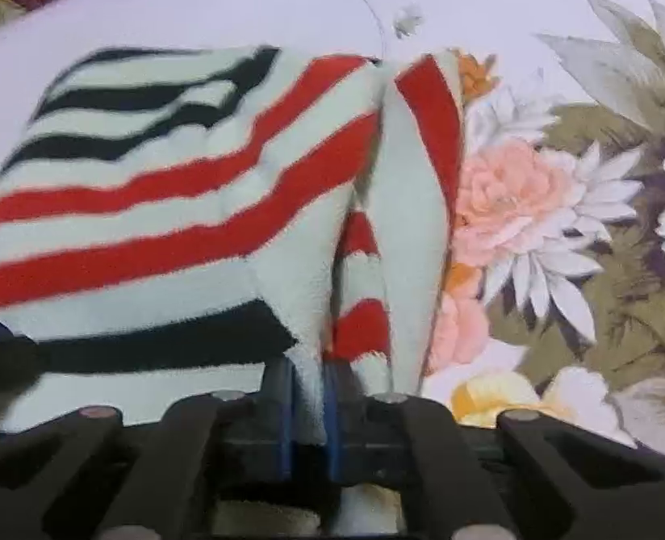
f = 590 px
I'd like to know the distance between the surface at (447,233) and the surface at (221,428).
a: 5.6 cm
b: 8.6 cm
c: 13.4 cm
c
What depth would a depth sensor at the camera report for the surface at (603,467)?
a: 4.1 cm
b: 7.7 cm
b
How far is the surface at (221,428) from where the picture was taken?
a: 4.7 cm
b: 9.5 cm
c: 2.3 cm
b
